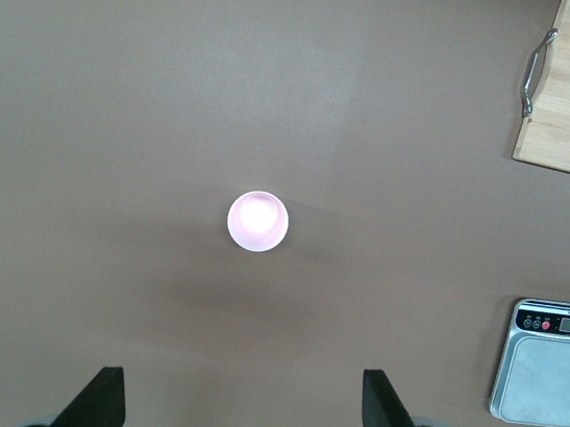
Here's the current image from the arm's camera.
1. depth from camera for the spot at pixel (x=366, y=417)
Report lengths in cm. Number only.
14.0
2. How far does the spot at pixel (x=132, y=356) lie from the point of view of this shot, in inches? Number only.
23.7
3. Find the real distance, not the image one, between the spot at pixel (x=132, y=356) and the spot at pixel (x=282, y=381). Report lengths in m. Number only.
0.235
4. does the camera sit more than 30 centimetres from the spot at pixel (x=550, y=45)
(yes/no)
yes
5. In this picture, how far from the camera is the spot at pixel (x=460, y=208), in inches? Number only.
23.7
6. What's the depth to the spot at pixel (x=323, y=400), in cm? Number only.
63.6
